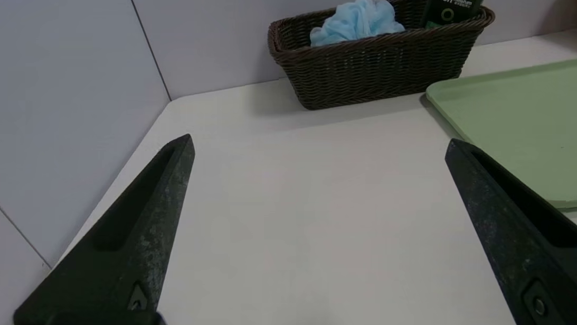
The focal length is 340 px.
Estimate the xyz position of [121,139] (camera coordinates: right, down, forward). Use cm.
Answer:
(-23.8, -3.3, 48.7)

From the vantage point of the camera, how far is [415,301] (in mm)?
230

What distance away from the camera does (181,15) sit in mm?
587

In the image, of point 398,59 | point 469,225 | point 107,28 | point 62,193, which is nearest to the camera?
point 469,225

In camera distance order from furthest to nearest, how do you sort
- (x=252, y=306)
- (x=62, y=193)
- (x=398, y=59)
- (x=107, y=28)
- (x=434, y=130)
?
1. (x=107, y=28)
2. (x=398, y=59)
3. (x=434, y=130)
4. (x=62, y=193)
5. (x=252, y=306)

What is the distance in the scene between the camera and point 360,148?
40.0 cm

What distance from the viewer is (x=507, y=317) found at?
0.209 m

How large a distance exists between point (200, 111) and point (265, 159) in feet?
0.747

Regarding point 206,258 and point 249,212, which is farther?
point 249,212

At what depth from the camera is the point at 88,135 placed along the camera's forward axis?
0.417 metres

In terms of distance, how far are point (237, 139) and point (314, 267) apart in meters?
0.254

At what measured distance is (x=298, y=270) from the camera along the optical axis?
0.271 meters

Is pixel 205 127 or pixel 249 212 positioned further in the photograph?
pixel 205 127

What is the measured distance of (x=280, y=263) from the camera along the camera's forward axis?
280 millimetres

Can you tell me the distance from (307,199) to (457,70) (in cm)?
30.7

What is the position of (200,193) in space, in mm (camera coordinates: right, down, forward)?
(-98, 35, 385)

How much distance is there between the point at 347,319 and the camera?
229 millimetres

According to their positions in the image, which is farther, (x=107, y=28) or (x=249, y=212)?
(x=107, y=28)

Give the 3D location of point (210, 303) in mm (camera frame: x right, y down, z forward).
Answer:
(-59, 107, 260)

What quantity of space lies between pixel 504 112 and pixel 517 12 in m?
0.305

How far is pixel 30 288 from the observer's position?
30.5cm

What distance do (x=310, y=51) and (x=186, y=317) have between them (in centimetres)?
32.4

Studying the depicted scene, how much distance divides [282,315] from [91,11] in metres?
0.456
